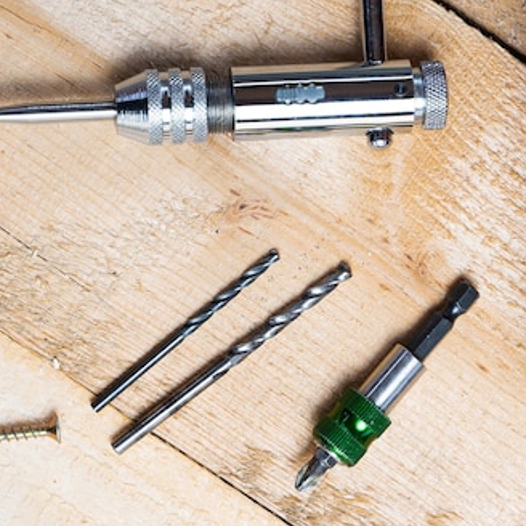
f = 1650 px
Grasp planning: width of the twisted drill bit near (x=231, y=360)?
0.4 cm
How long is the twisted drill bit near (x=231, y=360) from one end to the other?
7.9 cm
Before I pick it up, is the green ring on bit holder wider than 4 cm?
no
